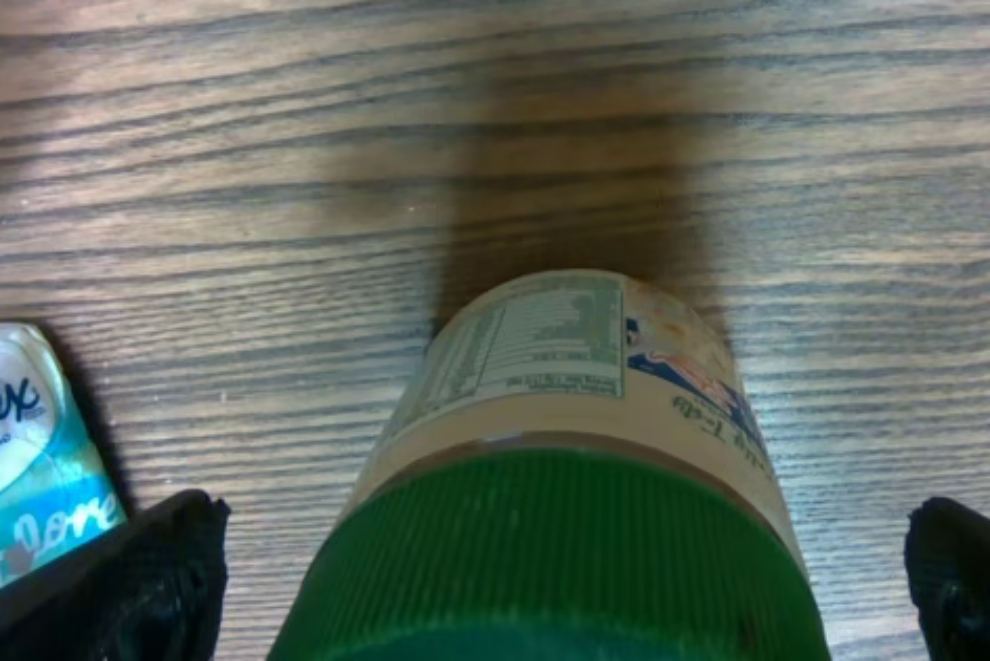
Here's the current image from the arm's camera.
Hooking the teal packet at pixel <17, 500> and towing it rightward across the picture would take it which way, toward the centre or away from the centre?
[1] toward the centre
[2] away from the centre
1
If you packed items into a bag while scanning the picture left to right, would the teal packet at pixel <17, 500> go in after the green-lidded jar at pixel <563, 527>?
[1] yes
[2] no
2
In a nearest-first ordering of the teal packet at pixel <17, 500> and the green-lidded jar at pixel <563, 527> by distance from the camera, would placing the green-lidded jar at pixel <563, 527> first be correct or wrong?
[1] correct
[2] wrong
1
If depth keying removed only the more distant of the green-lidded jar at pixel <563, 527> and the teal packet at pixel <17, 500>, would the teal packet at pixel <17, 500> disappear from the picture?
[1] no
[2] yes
2
